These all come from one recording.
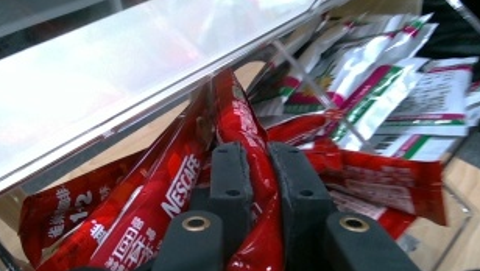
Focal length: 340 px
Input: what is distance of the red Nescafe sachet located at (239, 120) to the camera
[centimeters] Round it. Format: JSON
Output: {"answer_cm": 11}
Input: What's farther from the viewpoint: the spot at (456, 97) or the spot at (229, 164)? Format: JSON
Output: {"answer": "spot at (456, 97)"}
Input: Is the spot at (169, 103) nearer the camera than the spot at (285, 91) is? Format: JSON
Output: {"answer": true}
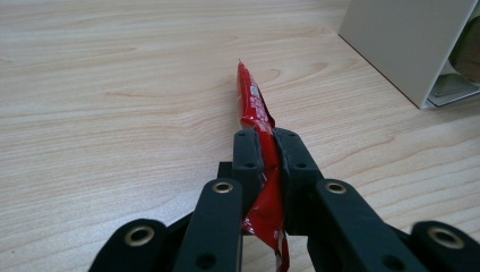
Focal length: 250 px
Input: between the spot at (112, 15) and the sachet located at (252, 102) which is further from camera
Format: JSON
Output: {"answer": "spot at (112, 15)"}
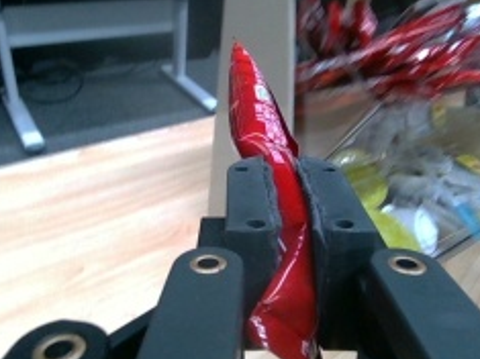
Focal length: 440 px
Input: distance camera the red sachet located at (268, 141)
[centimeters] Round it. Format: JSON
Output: {"answer_cm": 11}
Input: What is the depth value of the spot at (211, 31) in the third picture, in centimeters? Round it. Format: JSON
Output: {"answer_cm": 232}
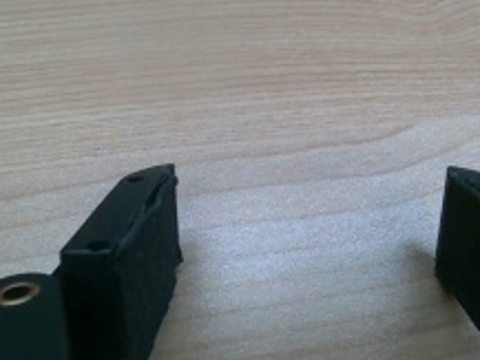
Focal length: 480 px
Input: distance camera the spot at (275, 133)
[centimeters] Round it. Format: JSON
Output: {"answer_cm": 13}
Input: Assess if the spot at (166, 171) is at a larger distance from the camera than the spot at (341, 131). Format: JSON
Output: {"answer": false}
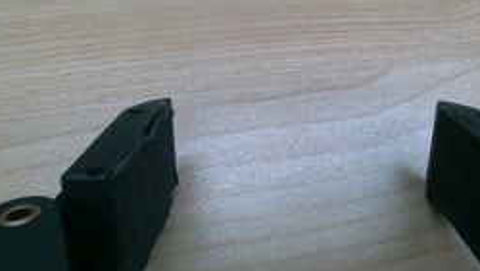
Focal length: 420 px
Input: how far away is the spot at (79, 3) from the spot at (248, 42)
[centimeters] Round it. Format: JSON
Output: {"answer_cm": 6}
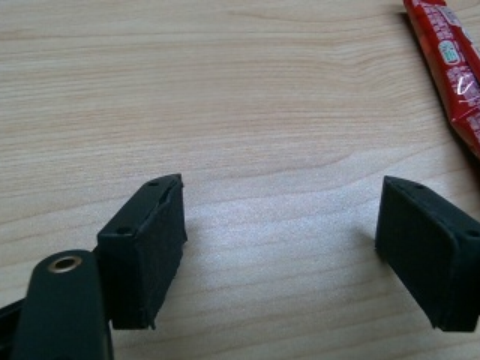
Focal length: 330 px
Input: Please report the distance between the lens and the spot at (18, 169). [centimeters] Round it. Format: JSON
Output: {"answer_cm": 12}
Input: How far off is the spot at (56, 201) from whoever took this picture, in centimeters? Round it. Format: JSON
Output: {"answer_cm": 12}
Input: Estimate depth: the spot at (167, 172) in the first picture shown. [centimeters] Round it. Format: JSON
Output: {"answer_cm": 12}
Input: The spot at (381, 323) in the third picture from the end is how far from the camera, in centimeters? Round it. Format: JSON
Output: {"answer_cm": 10}
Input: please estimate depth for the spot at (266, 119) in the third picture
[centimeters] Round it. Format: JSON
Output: {"answer_cm": 12}
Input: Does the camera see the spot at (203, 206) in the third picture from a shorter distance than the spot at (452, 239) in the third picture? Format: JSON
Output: {"answer": false}
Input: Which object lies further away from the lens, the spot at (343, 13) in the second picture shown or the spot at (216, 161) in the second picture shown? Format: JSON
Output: {"answer": "spot at (343, 13) in the second picture shown"}
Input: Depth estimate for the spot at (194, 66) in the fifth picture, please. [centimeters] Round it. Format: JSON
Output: {"answer_cm": 12}
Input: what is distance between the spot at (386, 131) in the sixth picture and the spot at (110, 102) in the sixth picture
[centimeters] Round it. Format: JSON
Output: {"answer_cm": 11}
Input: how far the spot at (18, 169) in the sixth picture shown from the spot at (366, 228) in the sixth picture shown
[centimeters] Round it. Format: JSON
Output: {"answer_cm": 13}
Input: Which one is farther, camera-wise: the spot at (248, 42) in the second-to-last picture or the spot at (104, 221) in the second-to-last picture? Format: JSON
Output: {"answer": "spot at (248, 42) in the second-to-last picture"}
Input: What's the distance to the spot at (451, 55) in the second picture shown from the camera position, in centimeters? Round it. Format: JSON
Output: {"answer_cm": 18}
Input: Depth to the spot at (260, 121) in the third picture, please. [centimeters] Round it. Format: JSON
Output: {"answer_cm": 12}
